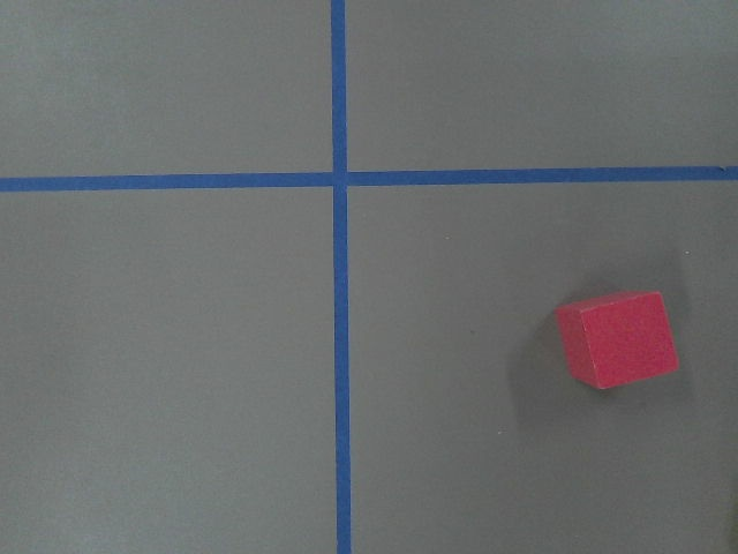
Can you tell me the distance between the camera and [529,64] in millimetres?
378

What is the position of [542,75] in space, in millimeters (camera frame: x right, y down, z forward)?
(123, -144, 378)

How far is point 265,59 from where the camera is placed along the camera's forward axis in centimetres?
38.2

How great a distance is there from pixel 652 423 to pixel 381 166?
0.261m

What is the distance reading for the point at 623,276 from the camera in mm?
375

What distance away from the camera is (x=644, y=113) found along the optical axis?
0.376 metres

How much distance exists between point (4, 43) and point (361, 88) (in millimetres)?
262

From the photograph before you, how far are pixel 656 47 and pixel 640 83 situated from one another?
0.028 m

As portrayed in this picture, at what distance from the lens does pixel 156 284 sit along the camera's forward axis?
38.1 cm

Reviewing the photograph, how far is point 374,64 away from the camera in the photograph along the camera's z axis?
0.380 metres

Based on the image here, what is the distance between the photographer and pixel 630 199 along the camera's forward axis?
37.6 centimetres

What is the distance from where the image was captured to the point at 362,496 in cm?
37.7

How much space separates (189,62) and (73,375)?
0.782 ft

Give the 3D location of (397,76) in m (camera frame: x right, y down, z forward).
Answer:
(0.020, -0.144, 0.380)

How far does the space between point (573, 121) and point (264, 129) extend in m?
0.218

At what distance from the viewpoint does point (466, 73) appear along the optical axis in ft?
1.243

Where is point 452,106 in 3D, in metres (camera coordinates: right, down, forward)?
(0.059, -0.122, 0.379)

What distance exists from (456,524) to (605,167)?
272 millimetres
